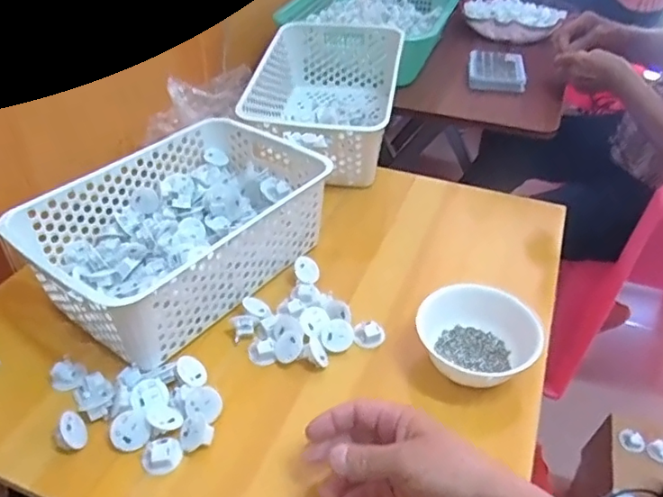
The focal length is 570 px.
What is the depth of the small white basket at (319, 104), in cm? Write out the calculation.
Edge pixels: (235, 106), (392, 106)
Actual size ≈ 24.3 cm
Size in pixels = 392 - 235 = 157 px
Distance = focal length · actual size / size in pixels = 570 · 24.3 / 157 = 88.2 cm
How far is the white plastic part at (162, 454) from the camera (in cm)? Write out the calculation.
Edge pixels: (142, 455), (183, 455)
Actual size ≈ 3.5 cm
Size in pixels = 183 - 142 = 41 px
Distance = focal length · actual size / size in pixels = 570 · 3.5 / 41 = 48.7 cm
